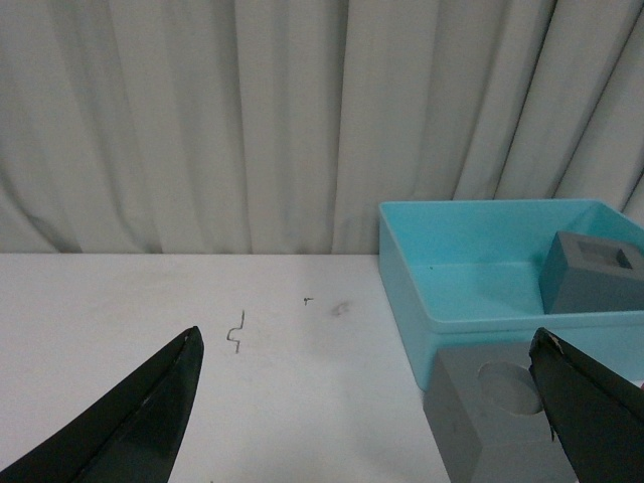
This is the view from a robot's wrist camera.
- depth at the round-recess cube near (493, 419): 28 centimetres.
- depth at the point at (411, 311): 40 centimetres.
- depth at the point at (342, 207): 56 centimetres.
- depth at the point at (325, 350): 45 centimetres.
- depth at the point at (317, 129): 50 centimetres.
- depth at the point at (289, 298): 53 centimetres.
